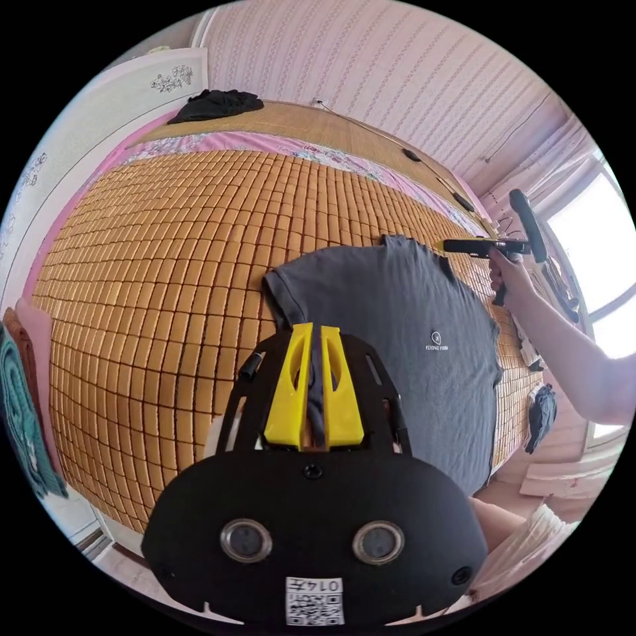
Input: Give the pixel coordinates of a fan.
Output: I can't find the fan in this picture.
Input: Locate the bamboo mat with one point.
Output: column 165, row 265
